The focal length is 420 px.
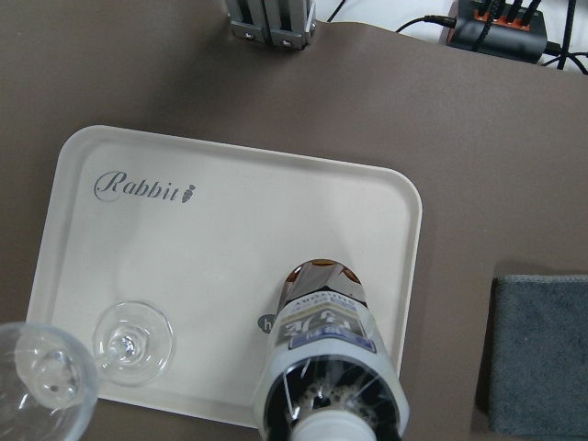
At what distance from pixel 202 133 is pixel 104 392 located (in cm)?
23.4

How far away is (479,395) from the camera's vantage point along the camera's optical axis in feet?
1.120

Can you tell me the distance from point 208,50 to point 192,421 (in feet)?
1.040

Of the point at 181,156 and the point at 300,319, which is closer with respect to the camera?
the point at 300,319

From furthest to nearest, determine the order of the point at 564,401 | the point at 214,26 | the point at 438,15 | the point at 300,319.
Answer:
the point at 438,15, the point at 214,26, the point at 564,401, the point at 300,319

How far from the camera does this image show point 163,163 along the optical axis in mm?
369

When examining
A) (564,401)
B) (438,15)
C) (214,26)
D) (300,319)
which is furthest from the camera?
(438,15)

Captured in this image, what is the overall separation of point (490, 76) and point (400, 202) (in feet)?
0.436

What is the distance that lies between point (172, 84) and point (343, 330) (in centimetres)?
28.4

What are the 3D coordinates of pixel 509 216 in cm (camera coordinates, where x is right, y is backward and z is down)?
(17.7, -35.2, -0.2)

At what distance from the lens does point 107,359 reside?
355mm

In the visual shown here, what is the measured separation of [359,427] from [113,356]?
27.2cm

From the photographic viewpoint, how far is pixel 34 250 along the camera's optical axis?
37.0 cm

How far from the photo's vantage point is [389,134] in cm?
36.2

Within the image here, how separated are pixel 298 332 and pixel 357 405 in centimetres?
4.8

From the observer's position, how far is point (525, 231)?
0.350 m

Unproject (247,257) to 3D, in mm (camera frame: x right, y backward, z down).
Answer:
(-40, -359, 33)

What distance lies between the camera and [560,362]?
0.331 m

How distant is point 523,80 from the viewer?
14.15 inches

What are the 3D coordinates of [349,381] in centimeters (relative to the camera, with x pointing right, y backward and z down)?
(2.0, -15.9, 6.1)

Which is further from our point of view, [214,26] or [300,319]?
[214,26]

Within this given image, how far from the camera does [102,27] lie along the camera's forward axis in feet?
1.256

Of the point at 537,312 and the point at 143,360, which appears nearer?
the point at 537,312
